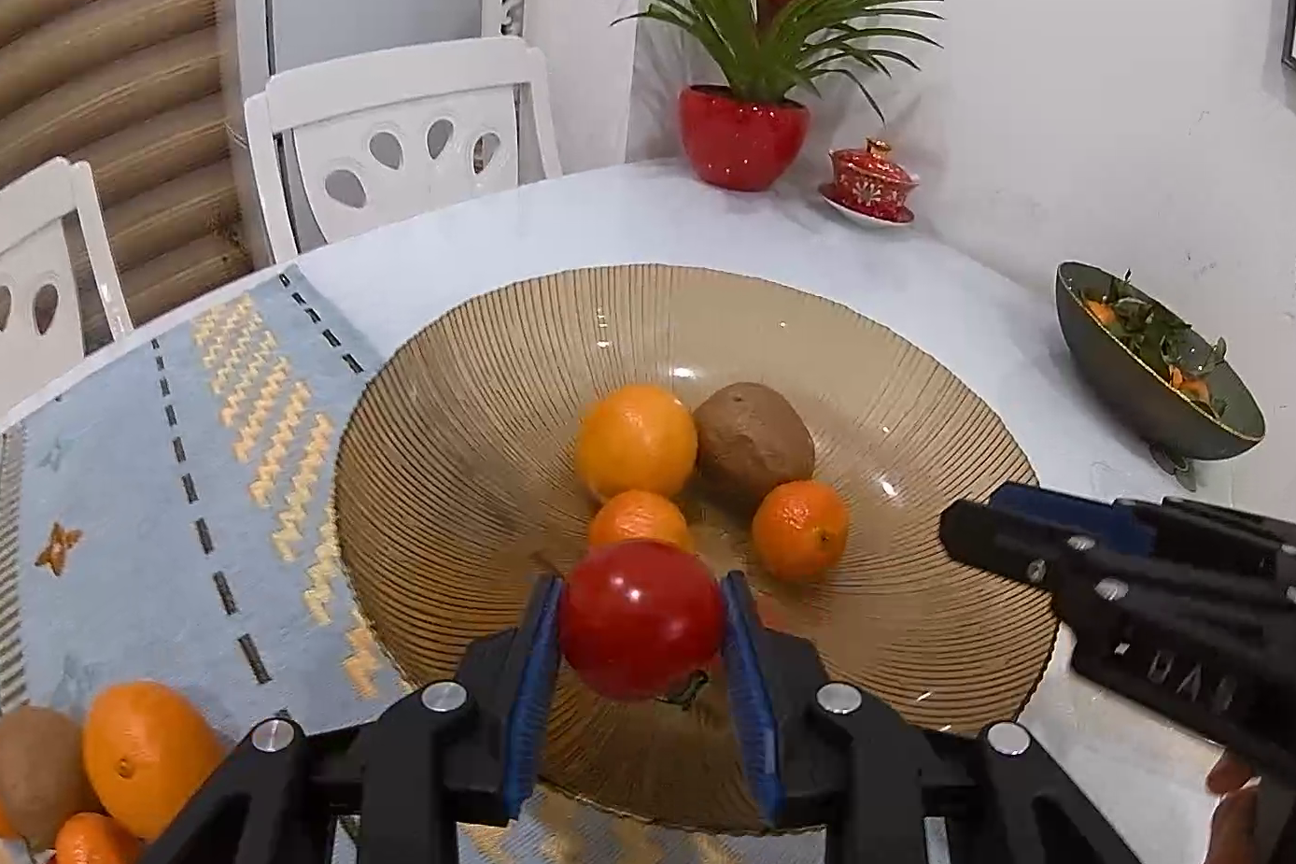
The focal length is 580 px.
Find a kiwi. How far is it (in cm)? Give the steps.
Position in the image: (754, 437)
Opposite edges: (700, 468), (798, 415)
Apparent span = √((798 - 700)² + (468 - 415)²) = 111 px
Physical span ≈ 5.1 cm
Depth = focal length × physical span / apparent span = 580 × 5.1 / 111 = 26.6 cm
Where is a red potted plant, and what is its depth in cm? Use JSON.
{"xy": [775, 24], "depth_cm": 46.4}
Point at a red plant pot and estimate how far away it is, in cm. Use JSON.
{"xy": [739, 147], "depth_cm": 57.8}
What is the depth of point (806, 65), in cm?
52.7
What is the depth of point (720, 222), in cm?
54.9
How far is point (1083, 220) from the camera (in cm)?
46.0
